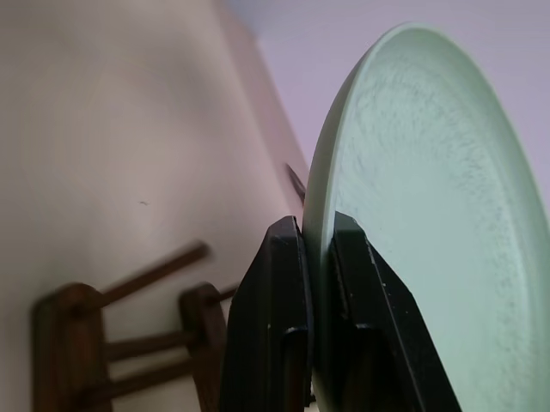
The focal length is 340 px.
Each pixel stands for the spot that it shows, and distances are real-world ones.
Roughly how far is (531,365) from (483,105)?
0.477 ft

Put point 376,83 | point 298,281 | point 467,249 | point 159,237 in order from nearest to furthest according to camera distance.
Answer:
point 298,281
point 376,83
point 467,249
point 159,237

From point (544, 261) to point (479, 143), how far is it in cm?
8.2

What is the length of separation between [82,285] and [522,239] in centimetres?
25.1

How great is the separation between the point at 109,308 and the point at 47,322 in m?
0.037

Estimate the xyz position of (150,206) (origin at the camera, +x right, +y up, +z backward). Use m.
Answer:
(-0.091, 0.000, -0.257)

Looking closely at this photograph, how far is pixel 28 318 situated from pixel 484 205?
244 mm

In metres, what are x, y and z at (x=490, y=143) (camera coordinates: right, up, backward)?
(0.127, 0.036, -0.194)

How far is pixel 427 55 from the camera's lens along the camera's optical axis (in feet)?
0.492

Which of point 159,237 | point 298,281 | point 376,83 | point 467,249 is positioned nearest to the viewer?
point 298,281

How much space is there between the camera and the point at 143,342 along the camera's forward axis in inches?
7.69

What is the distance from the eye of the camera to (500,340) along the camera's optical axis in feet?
0.583

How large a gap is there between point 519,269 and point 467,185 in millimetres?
65

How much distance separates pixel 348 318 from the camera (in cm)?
6.1

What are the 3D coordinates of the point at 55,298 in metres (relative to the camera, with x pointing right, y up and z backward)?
(-0.105, -0.045, -0.163)

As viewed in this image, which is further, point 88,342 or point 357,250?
point 88,342

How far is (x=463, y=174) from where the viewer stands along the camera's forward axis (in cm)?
18.3

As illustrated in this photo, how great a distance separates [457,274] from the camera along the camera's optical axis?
16.9 centimetres

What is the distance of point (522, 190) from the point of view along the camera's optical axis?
0.665 feet

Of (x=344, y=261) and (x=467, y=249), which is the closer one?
(x=344, y=261)

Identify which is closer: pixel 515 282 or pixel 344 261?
pixel 344 261

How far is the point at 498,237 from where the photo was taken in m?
0.196

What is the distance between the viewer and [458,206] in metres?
0.178
